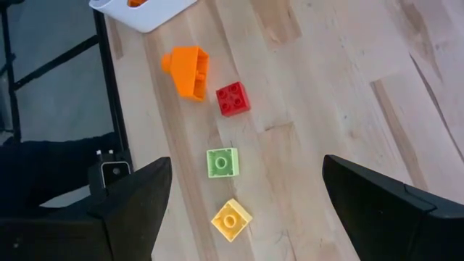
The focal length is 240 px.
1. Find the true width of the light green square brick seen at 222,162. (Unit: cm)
Something like 3.6 centimeters.
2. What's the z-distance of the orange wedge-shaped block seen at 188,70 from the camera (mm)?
That's 286 millimeters.
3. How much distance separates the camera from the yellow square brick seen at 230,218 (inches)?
I'd say 10.3 inches.
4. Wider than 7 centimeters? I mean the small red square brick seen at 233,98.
No.
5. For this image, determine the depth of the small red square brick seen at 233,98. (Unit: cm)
Somewhere near 27.7 centimeters.
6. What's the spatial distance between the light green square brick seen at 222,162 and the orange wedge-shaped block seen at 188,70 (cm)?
Straight line: 11.6 centimeters.
